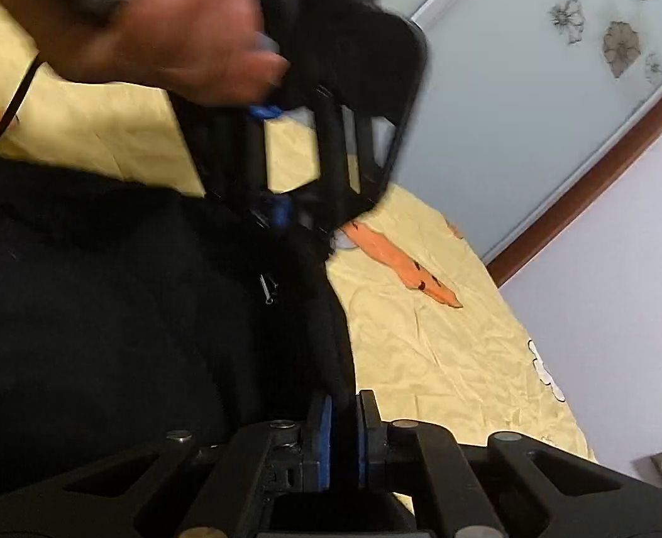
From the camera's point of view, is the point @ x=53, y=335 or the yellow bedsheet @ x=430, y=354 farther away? The yellow bedsheet
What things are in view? A hand, a black gripper-like device, black fabric with a small zipper pull, yellow printed bedding, a pale panel with flower designs, a brown trim strip, a pale wall, and gripper jaws at the bottom.
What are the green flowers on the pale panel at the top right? They're not green; they're grey and brownish.
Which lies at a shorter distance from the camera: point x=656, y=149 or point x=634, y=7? Point x=634, y=7
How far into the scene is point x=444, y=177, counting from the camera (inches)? 45.7 inches
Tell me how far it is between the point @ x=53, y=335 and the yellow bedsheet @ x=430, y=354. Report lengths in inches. 10.4 inches
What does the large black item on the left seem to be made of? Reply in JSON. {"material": "fabric"}
